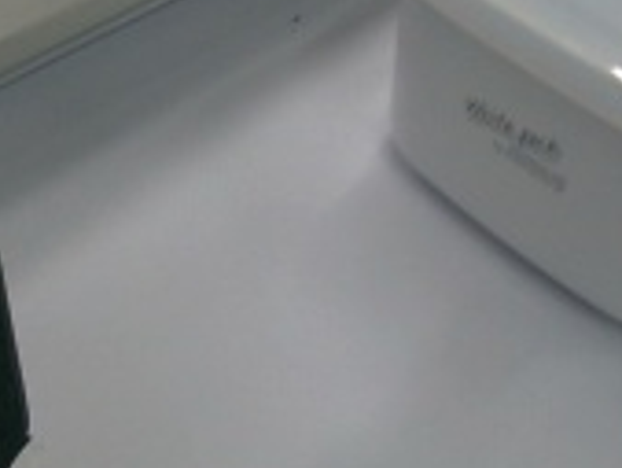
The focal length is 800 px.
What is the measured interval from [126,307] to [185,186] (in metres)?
0.041

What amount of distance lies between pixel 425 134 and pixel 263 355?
0.068m

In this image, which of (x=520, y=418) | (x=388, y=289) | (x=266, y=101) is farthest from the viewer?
(x=266, y=101)

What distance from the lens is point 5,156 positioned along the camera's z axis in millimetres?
216

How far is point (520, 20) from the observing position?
154 mm

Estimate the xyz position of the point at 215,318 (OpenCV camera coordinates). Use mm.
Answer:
(-22, 20, 185)

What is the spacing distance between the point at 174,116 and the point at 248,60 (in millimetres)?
32

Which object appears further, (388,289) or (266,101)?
(266,101)

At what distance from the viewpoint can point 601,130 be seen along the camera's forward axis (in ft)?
0.513

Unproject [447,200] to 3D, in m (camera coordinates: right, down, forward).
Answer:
(0.036, -0.008, 0.213)

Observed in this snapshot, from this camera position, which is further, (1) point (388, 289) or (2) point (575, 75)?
(1) point (388, 289)

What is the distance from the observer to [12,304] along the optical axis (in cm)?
18.6

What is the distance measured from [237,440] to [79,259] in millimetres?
62

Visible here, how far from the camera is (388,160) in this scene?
222 millimetres

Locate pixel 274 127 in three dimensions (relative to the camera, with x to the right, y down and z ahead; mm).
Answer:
(-10, -30, 229)

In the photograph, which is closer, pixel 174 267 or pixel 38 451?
pixel 38 451

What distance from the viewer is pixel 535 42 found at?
15.3 cm

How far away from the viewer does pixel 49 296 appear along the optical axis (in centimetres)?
18.7

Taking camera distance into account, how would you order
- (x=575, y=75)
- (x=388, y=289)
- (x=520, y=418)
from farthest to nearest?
(x=388, y=289)
(x=520, y=418)
(x=575, y=75)

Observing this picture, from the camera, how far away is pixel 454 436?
16.7 cm

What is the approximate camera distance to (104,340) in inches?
7.09

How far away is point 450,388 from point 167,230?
0.264 feet

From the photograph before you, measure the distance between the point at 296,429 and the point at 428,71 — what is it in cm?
8.6
